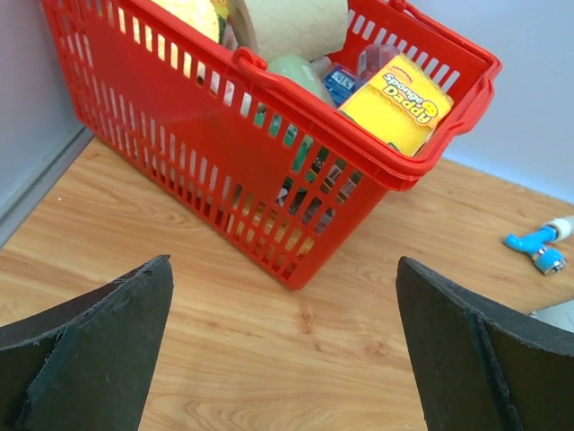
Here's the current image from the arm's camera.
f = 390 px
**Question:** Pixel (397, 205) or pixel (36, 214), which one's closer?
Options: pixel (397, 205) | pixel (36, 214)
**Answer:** pixel (36, 214)

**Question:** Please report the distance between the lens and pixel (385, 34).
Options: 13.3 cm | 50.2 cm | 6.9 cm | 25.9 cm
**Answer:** 50.2 cm

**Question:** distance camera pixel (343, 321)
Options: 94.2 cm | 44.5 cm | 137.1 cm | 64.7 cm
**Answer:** 44.5 cm

